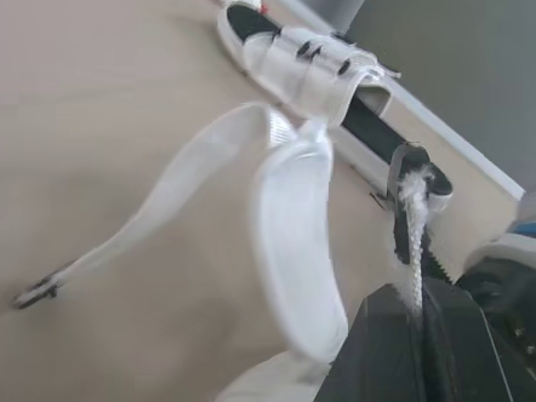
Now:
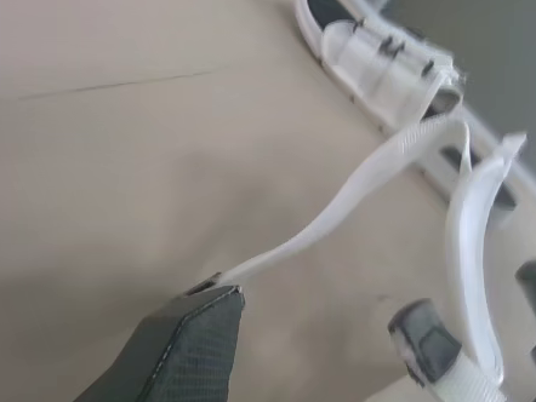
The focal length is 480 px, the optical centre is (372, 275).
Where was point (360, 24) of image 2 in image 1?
[278, 34]
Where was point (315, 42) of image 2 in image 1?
[238, 55]
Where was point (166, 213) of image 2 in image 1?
[55, 219]
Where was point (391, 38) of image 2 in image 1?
[308, 43]
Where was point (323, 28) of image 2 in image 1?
[243, 40]
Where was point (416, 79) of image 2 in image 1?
[334, 78]
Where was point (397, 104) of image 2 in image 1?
[319, 104]
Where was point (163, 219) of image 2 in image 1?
[50, 224]
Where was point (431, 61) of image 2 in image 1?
[347, 60]
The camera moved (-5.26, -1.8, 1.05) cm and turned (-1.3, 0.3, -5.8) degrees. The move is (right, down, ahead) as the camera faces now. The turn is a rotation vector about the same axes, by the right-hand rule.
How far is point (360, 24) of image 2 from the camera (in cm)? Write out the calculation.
In image 1: (278, 34)
Lens distortion: small
With the camera's turn undone = (278, 34) rotated by (1.3, -0.3, 5.8) degrees = (300, 11)
Disparity in x = 300 - 360 = -60 px
Pixels from centre = 300 - 372 = -72 px
Depth = (focal length * move right - pixels from centre * move ahead) / disparity = (480 * (-5.26) - (-72) * 1.05) / (-60) = (-2524.8 - (-75.6)) / (-60) = -2449.2 / (-60) = 40.8 cm
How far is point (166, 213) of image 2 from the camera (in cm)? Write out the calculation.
In image 1: (55, 219)
Lens distortion: too large to triangulate
Depth: about 19.5 cm
